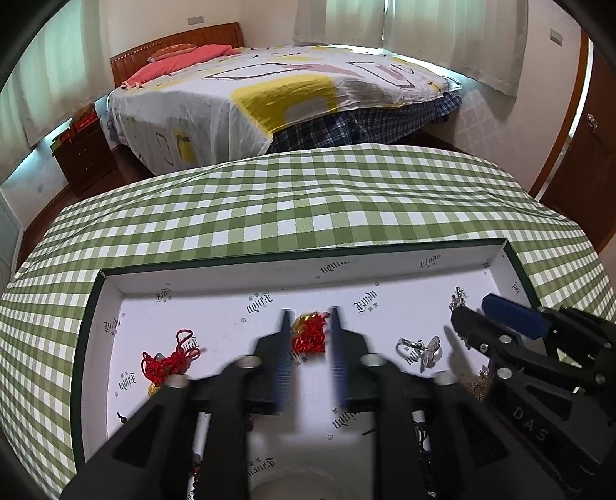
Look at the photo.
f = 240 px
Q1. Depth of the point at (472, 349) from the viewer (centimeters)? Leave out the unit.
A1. 13

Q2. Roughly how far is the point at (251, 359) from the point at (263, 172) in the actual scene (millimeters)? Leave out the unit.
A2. 240

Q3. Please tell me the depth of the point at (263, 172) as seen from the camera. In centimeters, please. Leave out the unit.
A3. 27

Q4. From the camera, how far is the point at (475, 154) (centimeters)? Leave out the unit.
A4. 118

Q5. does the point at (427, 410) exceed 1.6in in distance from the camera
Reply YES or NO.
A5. YES

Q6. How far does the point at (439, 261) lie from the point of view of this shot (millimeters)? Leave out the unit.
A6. 159

